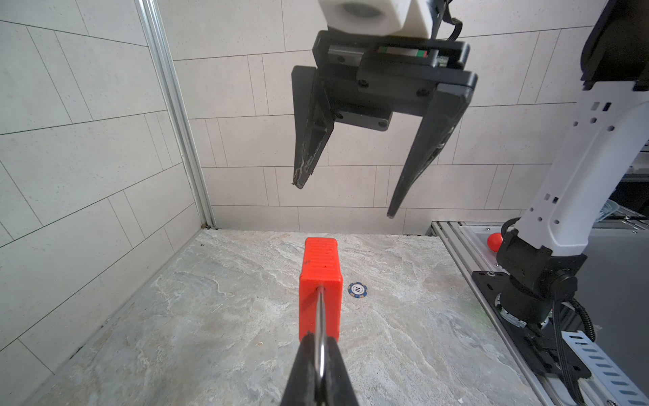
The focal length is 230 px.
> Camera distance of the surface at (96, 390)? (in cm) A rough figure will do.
34
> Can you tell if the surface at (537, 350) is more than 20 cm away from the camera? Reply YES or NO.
YES.
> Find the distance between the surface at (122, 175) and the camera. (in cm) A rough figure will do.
49
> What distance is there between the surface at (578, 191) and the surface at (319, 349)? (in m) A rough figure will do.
0.39
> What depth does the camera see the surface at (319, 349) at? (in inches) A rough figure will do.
3
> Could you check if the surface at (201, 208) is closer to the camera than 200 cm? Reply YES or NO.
YES.
